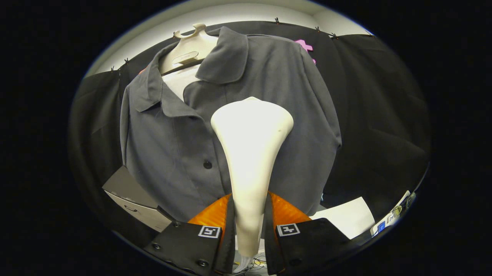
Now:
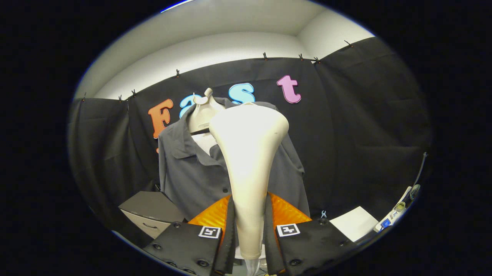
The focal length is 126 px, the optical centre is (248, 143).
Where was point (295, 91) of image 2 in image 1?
[310, 55]
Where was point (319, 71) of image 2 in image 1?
[337, 45]
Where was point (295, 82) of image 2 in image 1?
[310, 48]
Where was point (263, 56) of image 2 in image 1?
[275, 20]
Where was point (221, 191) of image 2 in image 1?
[201, 166]
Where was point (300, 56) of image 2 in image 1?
[316, 28]
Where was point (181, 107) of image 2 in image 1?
hidden
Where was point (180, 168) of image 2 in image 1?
[144, 126]
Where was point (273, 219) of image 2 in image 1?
on the gripper
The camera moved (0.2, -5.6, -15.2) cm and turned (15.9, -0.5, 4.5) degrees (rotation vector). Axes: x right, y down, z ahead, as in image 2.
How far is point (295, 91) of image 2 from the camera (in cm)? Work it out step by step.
In image 1: (310, 55)
Lens distortion: too large to triangulate
Estimated depth ≈ 93.0 cm
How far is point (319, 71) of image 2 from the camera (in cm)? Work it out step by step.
In image 1: (337, 45)
Lens distortion: too large to triangulate
Estimated depth ≈ 92.7 cm
